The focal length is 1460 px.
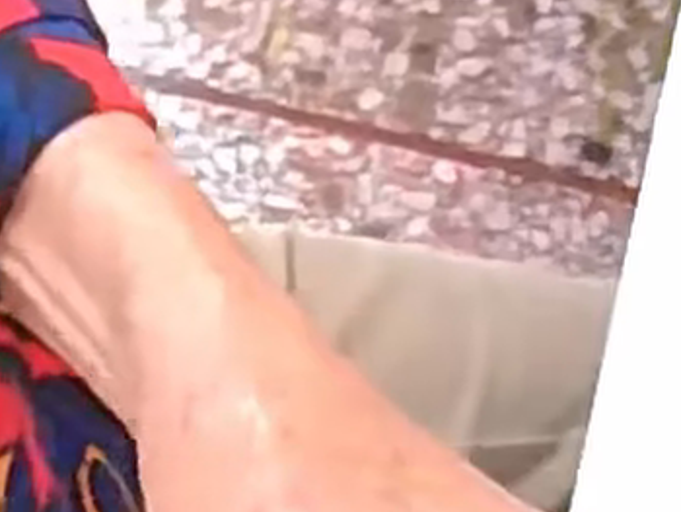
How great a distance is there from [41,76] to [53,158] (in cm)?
1.8

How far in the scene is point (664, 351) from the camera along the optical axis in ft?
1.728

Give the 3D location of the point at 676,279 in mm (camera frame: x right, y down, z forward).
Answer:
(123, 9, 530)

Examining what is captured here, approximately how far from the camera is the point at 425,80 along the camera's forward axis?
3.804ft

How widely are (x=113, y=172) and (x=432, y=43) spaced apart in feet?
2.986

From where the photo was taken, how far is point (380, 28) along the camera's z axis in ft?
3.823

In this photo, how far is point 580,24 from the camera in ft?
3.808

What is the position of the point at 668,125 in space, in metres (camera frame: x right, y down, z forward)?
(0.123, -0.049, 0.539)

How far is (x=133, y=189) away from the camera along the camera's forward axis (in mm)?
271

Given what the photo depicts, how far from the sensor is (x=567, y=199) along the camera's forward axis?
113.2cm

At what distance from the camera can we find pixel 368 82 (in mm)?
1155

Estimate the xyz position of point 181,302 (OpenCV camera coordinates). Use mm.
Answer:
(-26, 8, 252)

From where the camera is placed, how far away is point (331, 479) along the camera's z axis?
23.9 cm

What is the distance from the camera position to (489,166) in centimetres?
114.2
